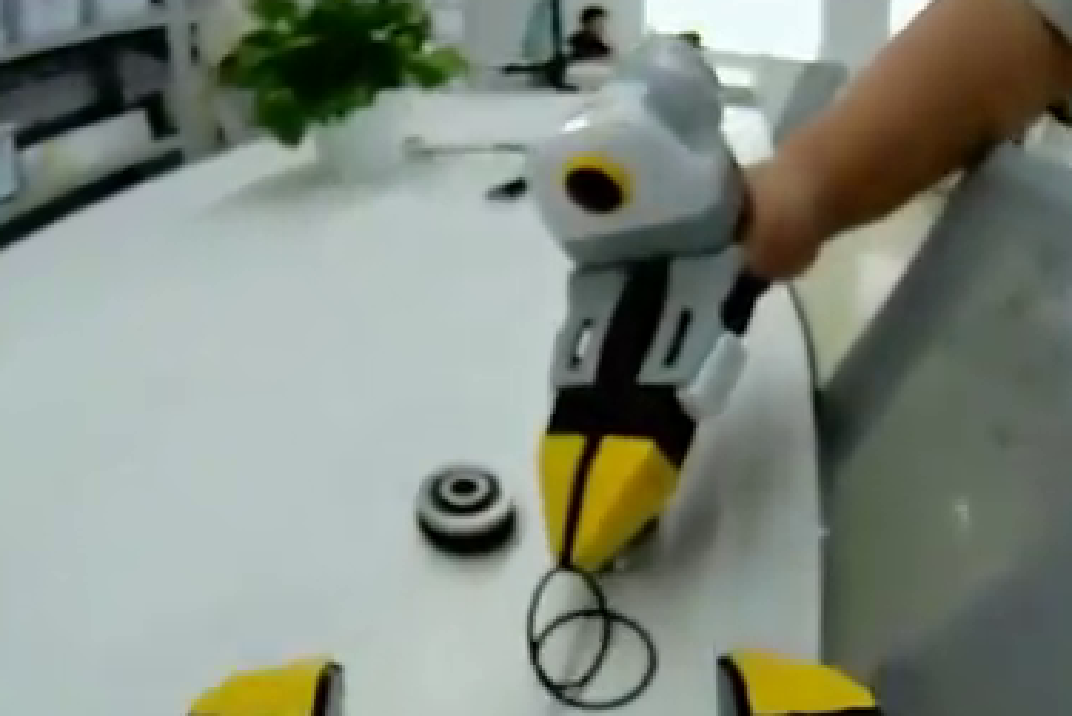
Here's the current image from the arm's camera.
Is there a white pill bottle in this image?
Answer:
No.
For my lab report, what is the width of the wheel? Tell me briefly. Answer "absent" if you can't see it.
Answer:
Something like 4.1 centimetres.
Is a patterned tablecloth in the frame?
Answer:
No.
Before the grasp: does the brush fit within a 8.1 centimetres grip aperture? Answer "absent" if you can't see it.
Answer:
absent
